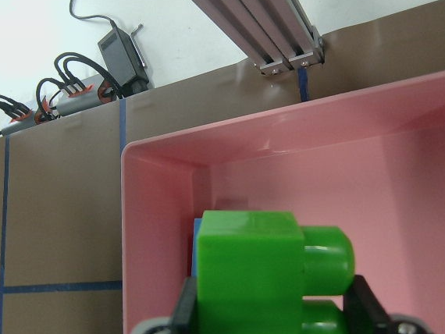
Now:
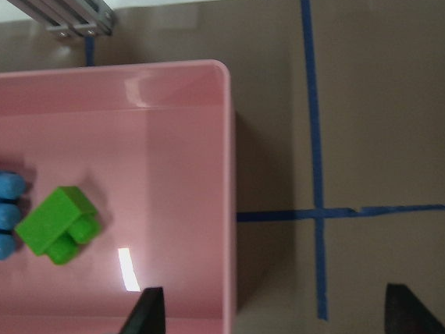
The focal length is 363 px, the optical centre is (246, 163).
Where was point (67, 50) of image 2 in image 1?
[278, 88]
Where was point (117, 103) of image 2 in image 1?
[350, 133]
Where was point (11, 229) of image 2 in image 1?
hidden
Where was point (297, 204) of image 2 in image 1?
out of view
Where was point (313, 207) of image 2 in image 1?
out of view
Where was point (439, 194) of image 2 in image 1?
out of view
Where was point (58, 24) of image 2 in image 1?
[272, 60]
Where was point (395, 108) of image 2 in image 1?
out of view
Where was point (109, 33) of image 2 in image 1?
[322, 62]
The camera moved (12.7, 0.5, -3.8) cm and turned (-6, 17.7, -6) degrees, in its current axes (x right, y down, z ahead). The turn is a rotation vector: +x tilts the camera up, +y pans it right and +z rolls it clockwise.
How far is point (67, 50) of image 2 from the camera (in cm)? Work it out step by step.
In image 1: (278, 88)
Lens distortion: small
Corrected for the turn = (278, 88) rotated by (6, -17.7, 6) degrees = (174, 43)
Disparity in x = 174 - 67 = 107 px
Pixels from centre = 174 - 246 = -72 px
Depth = (focal length * move right - pixels from centre * move ahead) / disparity = (363 * 12.7 - (-72) * (-3.8)) / 107 = (4610.1 - 273.6) / 107 = 4336.5 / 107 = 40.5 cm
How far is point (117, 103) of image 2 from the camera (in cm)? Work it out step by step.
In image 1: (350, 133)
Lens distortion: small
Corrected for the turn = (350, 133) rotated by (6, -17.7, 6) degrees = (240, 101)
Disparity in x = 240 - 117 = 123 px
Pixels from centre = 240 - 246 = -6 px
Depth = (focal length * move right - pixels from centre * move ahead) / disparity = (363 * 12.7 - (-6) * (-3.8)) / 123 = (4610.1 - 22.8) / 123 = 4587.3 / 123 = 37.3 cm
